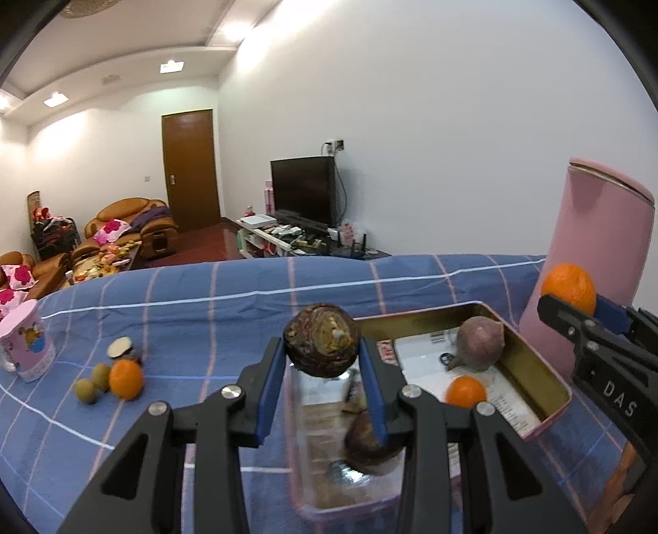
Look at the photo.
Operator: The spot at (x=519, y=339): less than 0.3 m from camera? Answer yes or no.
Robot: yes
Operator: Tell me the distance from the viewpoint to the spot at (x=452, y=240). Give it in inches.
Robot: roughly 40.8 in
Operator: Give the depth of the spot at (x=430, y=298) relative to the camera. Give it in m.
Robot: roughly 0.259 m
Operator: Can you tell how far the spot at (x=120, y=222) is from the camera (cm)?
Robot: roughly 249.3 cm
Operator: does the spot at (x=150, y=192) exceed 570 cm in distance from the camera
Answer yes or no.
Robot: no
